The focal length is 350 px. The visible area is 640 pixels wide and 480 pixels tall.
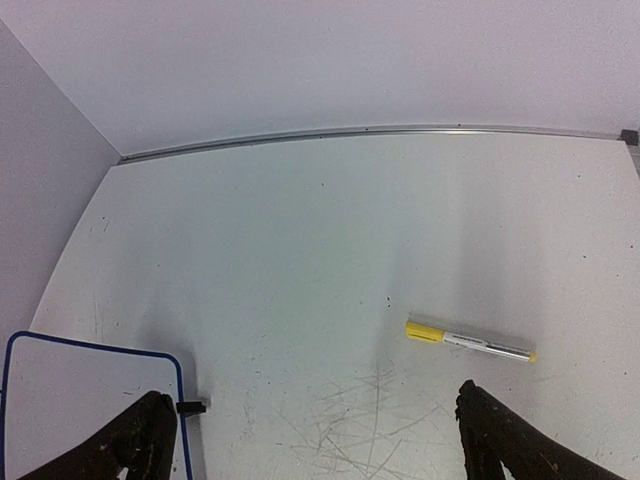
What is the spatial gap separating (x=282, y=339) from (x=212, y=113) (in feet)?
1.50

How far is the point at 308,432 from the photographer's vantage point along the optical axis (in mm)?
323

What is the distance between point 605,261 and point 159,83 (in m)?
0.76

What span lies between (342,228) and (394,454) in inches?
10.90

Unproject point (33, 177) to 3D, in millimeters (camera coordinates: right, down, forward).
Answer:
(-650, -147, 611)

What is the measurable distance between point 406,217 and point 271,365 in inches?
9.51

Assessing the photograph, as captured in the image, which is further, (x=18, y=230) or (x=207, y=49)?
(x=18, y=230)

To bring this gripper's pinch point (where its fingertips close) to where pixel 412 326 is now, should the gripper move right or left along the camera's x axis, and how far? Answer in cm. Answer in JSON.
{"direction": "right", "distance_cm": 10.1}

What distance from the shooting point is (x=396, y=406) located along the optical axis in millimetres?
308

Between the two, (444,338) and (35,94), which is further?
(35,94)

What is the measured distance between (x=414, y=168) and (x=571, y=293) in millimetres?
262

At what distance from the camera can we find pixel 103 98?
0.64 meters

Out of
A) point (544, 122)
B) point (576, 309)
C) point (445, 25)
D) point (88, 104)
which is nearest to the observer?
point (576, 309)

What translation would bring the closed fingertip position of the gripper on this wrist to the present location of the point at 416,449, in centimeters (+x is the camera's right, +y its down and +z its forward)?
(9.7, 14.9, 18.5)

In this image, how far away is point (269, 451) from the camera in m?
0.32

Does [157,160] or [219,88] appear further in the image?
[157,160]

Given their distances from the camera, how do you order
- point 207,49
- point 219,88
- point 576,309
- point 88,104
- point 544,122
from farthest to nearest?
point 88,104, point 219,88, point 207,49, point 544,122, point 576,309

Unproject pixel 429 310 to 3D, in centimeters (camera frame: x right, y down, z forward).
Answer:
(12.5, 7.5, 34.9)

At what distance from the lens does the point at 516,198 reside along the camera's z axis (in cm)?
37.6

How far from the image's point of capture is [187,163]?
0.66 metres

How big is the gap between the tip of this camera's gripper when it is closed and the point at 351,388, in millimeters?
264

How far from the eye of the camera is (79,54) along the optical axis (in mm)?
527

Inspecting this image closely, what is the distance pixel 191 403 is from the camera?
362 mm

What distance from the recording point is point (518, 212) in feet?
1.20

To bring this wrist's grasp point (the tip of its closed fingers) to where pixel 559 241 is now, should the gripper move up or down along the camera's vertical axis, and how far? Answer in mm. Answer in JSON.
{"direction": "up", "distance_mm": 50}

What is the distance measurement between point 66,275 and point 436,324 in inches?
28.91

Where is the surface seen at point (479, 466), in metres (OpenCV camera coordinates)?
(0.049, 0.066, 0.078)
